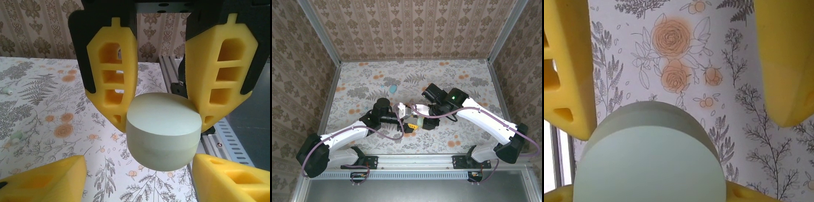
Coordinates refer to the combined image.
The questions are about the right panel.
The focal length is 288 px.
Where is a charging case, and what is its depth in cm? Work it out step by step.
Location: (650, 186)
Edge pixels: (574, 184), (725, 184)
Span in pixels = 725 − 574 = 151 px
True span ≈ 3.7 cm
Distance = focal length × true span / span in pixels = 288 × 3.7 / 151 = 7.1 cm
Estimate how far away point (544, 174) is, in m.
0.308
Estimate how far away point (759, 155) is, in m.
0.287
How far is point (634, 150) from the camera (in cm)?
6.8
